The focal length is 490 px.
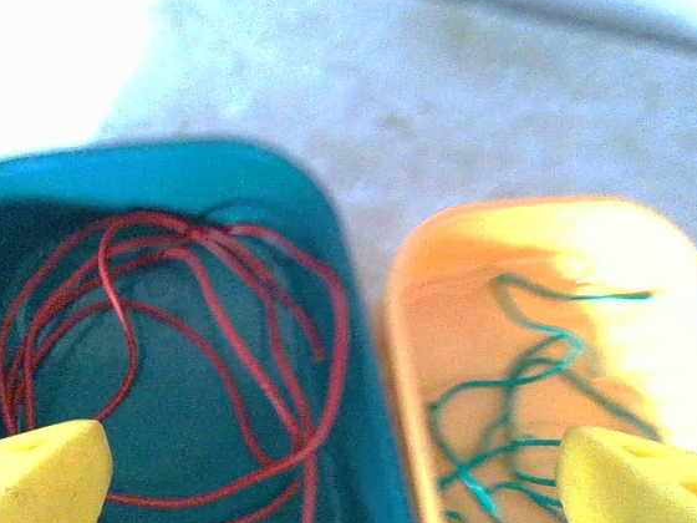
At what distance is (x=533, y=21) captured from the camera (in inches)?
14.42

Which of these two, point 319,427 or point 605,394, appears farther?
point 605,394

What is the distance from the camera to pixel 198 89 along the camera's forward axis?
0.933ft

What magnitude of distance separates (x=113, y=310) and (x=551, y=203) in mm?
214

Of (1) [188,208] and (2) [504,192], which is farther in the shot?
(2) [504,192]

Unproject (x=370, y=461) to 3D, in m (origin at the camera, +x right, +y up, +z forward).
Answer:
(0.008, -0.078, 0.189)

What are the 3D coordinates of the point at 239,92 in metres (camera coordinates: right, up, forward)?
(-0.065, 0.100, 0.290)

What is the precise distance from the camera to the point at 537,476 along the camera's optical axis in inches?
9.90

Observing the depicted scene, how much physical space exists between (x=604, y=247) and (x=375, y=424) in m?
0.17

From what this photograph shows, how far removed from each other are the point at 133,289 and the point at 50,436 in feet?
0.54

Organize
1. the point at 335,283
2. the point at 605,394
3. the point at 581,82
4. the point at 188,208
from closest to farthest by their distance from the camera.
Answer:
the point at 335,283, the point at 188,208, the point at 605,394, the point at 581,82

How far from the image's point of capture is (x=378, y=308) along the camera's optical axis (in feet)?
0.85

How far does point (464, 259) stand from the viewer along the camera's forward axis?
270mm

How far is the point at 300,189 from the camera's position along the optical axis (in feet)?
0.71

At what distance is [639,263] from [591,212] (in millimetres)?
42

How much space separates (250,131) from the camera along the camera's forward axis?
11.13 inches

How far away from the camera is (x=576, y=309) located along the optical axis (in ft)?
0.95

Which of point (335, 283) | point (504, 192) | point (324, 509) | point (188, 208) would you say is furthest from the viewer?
point (504, 192)

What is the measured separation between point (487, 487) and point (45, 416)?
0.693ft

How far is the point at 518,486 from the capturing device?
246mm

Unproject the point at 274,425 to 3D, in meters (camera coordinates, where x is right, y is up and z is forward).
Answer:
(-0.035, -0.078, 0.231)

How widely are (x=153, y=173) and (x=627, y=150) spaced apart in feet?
1.02

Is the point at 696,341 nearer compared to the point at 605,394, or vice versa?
the point at 696,341
